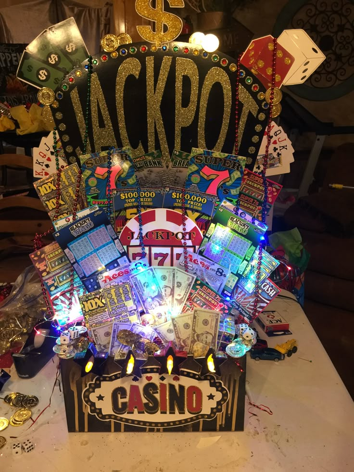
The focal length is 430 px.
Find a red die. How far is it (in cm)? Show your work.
Pixel: (265, 60)
Edge pixels: (249, 44), (284, 76)
Apparent span = √((284 − 249)² + (76 − 44)²) = 47 px
Physical span ≈ 9.7 cm
Distance = focal length × physical span / apparent span = 430 × 9.7 / 47 = 88.7 cm
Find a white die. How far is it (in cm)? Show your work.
Pixel: (300, 55)
Edge pixels: (296, 29), (304, 81)
Apparent span = √((304 − 296)² + (81 − 29)²) = 53 px
Physical span ≈ 10.6 cm
Distance = focal length × physical span / apparent span = 430 × 10.6 / 53 = 86.0 cm
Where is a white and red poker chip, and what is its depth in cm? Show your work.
Pixel: (160, 229)
Edge pixels: (122, 229), (200, 230)
Apparent span = √((200 − 122)² + (230 − 229)²) = 78 px
Physical span ≈ 16.0 cm
Distance = focal length × physical span / apparent span = 430 × 16.0 / 78 = 88.2 cm
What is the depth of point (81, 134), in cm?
90.5
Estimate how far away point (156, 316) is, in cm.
84.8
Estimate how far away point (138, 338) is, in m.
0.797
